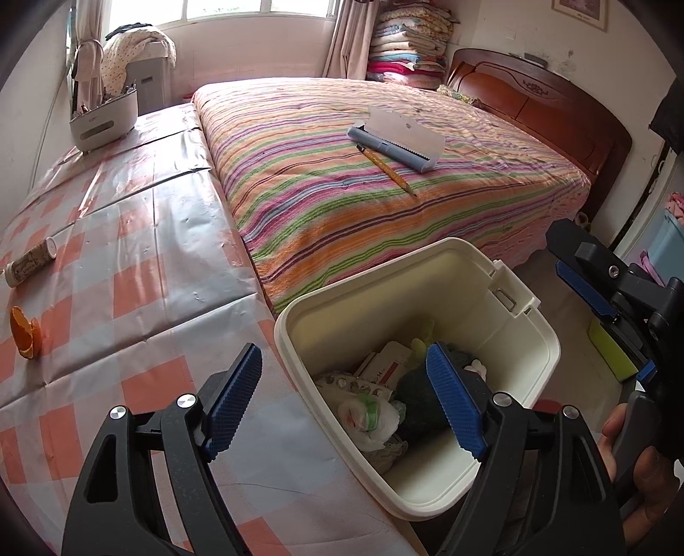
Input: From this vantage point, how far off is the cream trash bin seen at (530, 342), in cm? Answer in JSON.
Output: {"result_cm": 21.2}
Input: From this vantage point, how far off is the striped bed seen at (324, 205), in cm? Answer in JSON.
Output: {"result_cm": 26.7}
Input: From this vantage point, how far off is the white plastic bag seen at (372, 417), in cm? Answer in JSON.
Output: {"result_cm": 18.9}
